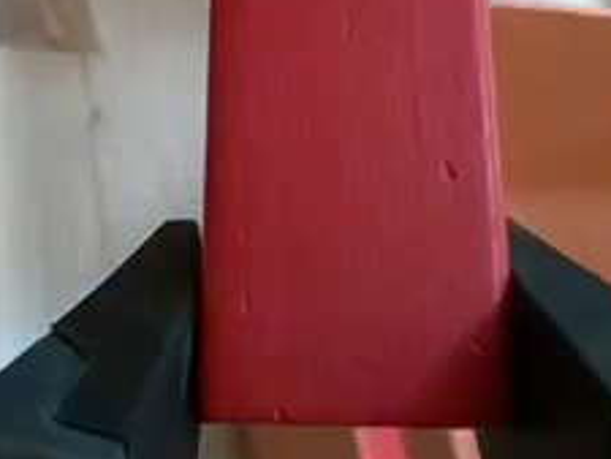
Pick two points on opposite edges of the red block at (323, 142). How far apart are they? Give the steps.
Actual size ≈ 2.9 cm
Edge pixels: (206, 141), (497, 145)
Size in the image = √((497 - 206)² + (145 - 141)²) = 291 px
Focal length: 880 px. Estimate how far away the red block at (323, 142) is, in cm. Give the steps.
Distance = focal length · actual size / size in the image = 880 · 2.9 / 291 = 8.8 cm
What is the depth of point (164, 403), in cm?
7.3
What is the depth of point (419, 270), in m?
0.09
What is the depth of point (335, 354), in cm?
8.3
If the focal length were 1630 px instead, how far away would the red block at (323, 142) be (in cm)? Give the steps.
Distance = focal length · actual size / size in the image = 1630 · 2.9 / 291 = 16.2 cm
